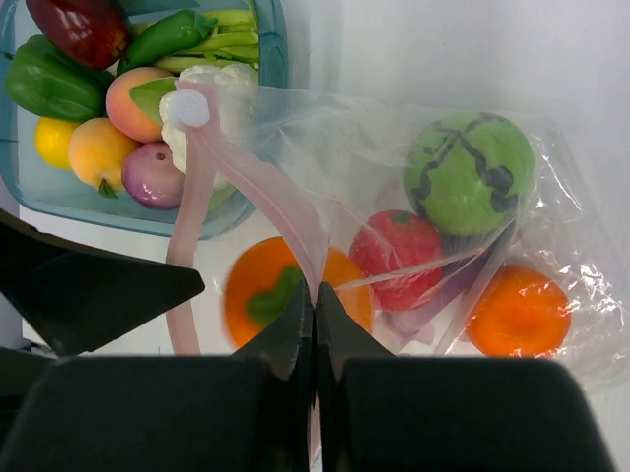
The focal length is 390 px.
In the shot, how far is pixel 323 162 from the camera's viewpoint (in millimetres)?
373

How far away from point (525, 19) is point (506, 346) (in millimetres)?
257

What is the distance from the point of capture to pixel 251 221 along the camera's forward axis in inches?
16.20

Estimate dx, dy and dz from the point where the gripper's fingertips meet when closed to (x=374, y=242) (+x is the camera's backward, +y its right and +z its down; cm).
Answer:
(-12.2, 4.1, -1.8)

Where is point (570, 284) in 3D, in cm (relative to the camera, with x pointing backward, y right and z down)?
(-30.4, 20.0, 3.5)

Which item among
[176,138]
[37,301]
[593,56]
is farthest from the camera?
[176,138]

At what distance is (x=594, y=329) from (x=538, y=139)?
159mm

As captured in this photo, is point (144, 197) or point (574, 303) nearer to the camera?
point (574, 303)

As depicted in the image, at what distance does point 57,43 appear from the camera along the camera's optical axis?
0.370 m

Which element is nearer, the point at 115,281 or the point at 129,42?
the point at 115,281

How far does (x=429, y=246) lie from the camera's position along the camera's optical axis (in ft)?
0.869

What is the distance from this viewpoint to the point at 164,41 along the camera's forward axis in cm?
37.3

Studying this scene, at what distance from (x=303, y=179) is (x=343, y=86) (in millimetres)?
96

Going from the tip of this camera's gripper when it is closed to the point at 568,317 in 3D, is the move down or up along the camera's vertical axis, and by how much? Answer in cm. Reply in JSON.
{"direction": "down", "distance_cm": 3.5}

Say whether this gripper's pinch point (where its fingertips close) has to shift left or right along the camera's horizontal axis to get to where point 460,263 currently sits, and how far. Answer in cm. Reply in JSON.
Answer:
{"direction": "right", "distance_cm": 10.4}

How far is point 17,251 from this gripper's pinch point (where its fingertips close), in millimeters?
128

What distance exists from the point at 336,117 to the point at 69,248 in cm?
26.4

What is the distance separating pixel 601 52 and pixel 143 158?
0.406m

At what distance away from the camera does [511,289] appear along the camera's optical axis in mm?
276

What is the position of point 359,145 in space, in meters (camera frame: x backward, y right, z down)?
(-0.364, 0.038, -0.090)

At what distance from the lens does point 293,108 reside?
36.8 centimetres

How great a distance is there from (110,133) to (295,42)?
217mm

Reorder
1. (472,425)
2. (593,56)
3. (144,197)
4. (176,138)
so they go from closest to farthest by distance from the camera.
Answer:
(472,425)
(593,56)
(176,138)
(144,197)

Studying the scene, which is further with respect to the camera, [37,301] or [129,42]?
[129,42]

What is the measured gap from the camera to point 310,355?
80 mm

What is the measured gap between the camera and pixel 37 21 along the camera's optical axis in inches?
14.26

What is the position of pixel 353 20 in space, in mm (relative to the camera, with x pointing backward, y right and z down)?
(-357, 33, -206)
